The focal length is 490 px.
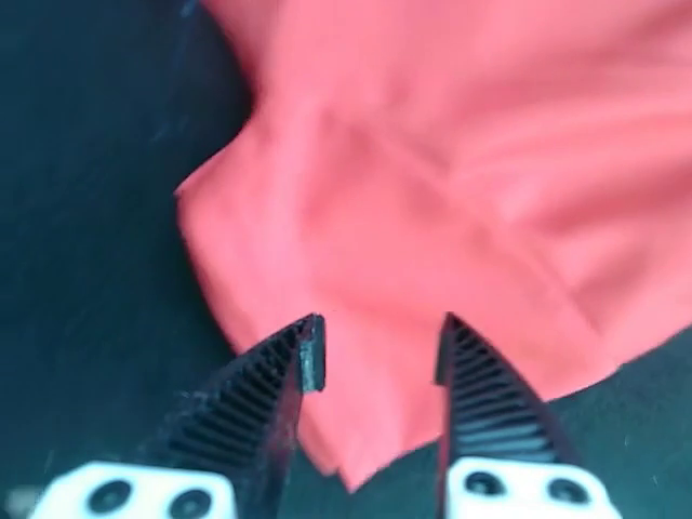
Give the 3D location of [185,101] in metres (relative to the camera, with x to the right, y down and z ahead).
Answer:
(-0.046, -0.045, 0.147)

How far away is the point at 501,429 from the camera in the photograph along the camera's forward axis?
8.7 centimetres

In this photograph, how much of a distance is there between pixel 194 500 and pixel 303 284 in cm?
9.3

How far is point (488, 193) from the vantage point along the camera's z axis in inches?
6.17

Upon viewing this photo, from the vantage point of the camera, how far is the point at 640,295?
0.172 metres

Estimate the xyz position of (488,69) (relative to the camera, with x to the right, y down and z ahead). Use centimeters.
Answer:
(4.5, -5.6, 15.0)

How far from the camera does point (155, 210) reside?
0.154m

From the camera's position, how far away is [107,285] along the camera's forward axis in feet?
0.521

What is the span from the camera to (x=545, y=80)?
0.497 ft

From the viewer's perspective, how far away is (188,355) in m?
0.167

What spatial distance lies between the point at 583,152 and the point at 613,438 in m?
0.109

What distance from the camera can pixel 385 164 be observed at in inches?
6.08

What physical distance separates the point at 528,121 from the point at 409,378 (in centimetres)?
9.4

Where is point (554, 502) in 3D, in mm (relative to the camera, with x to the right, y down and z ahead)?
(32, 37, 73)

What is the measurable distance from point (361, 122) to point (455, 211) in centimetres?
4.1

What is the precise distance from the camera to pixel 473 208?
0.158 metres

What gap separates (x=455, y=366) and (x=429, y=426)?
83mm
